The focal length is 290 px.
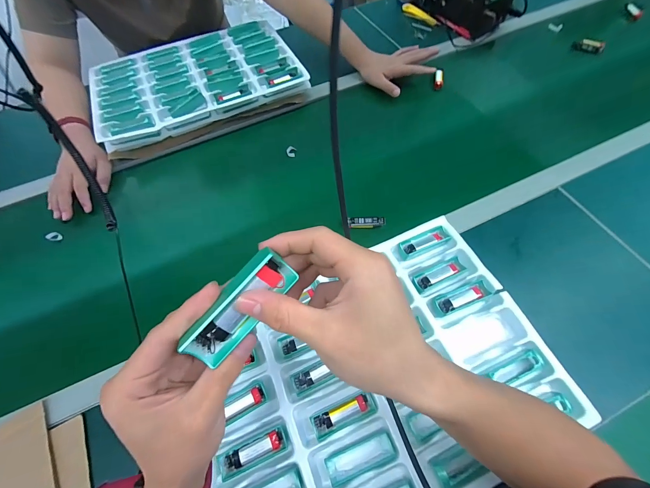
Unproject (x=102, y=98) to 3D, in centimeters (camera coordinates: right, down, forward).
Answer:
(-47.5, -31.0, 62.1)

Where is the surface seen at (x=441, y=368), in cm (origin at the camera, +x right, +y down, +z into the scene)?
(7.4, 7.9, 18.7)

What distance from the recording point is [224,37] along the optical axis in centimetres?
72.9

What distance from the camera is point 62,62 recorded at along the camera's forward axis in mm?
675

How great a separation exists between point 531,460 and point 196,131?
740 millimetres

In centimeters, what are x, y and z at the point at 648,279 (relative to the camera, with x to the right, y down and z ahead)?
(49.4, 5.4, 44.7)

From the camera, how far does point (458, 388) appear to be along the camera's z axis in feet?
0.62

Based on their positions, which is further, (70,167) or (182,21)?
(182,21)

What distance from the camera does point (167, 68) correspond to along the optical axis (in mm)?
676

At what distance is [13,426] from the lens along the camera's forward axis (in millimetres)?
467

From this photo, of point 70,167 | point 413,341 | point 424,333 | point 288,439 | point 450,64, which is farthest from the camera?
point 450,64

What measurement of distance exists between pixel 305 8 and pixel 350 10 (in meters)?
0.25

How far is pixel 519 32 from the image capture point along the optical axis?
787 mm

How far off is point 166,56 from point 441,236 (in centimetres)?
75.5

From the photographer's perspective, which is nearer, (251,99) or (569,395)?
(569,395)

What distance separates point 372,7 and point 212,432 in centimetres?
107.0

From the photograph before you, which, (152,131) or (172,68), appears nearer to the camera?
(152,131)

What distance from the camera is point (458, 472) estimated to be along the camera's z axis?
1.037ft

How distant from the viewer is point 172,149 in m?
0.66

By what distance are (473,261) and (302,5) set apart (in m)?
0.67

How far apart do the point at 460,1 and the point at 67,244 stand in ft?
3.43

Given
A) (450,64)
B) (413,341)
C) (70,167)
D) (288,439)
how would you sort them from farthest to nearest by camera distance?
(450,64) > (70,167) > (288,439) > (413,341)

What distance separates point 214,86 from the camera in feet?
2.10
